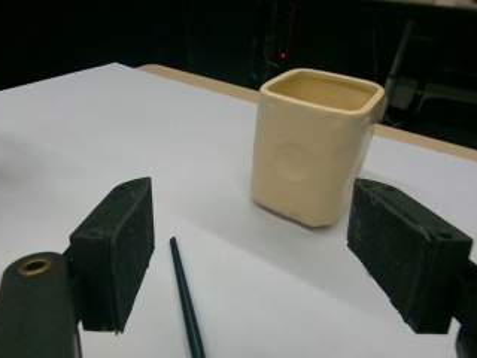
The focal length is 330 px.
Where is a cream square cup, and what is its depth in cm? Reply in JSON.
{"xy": [325, 112], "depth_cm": 21.9}
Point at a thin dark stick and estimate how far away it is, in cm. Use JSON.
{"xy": [185, 296], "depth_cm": 22.0}
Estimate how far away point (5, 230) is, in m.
0.27
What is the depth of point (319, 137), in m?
0.23
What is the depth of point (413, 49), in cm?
142.1
